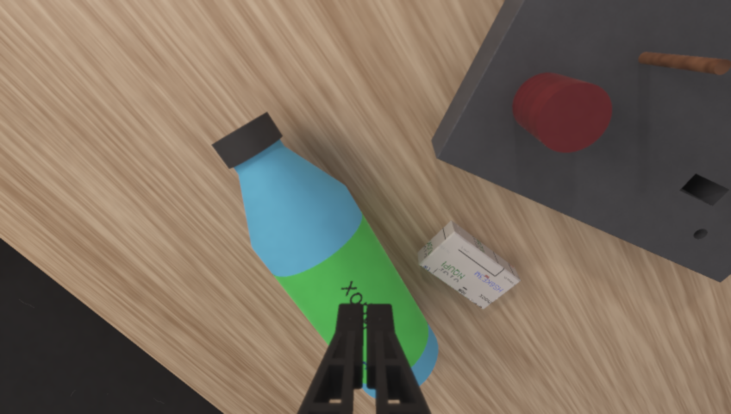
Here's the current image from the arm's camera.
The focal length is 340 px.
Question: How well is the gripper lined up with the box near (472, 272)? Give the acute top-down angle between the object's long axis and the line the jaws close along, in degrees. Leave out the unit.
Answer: 37

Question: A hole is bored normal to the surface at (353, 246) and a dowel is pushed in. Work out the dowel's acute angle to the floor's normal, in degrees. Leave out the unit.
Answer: 55

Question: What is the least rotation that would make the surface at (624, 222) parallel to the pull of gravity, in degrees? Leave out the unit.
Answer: 90

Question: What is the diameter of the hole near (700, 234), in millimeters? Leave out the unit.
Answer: 6

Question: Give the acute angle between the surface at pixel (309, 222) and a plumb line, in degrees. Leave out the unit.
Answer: 50

